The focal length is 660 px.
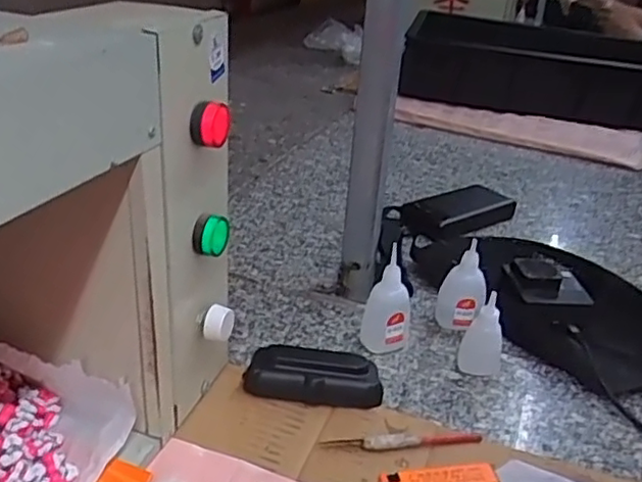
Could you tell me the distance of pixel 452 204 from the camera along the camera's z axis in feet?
2.728

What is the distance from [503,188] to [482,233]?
150 millimetres

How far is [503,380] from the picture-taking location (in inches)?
22.11

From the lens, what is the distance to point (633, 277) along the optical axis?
733mm

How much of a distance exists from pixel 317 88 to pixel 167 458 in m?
0.953

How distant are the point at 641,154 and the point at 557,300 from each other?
0.545 metres

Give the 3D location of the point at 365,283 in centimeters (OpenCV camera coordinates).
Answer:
(4.4, 4.2, 65.2)

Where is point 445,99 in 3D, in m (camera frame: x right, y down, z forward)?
(0.223, -0.254, 1.185)

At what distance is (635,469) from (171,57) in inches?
16.73

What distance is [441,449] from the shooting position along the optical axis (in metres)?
0.476

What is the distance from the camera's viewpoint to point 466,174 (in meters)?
0.985

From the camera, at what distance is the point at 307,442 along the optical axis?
1.557 ft

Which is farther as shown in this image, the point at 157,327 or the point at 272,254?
the point at 272,254

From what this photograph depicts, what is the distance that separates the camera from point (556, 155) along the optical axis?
1031mm

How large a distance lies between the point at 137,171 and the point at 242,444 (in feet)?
0.722

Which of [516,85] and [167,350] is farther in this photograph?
[516,85]

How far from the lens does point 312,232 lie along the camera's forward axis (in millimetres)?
791

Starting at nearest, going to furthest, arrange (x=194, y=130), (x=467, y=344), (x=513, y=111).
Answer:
(x=194, y=130), (x=467, y=344), (x=513, y=111)

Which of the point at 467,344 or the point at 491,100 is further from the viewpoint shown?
the point at 491,100

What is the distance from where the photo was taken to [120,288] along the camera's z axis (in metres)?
0.401

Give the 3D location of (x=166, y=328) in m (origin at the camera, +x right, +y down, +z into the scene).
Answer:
(-0.101, 0.057, 0.431)

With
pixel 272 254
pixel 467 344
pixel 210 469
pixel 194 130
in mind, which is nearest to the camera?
pixel 194 130

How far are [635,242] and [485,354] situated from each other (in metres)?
0.366
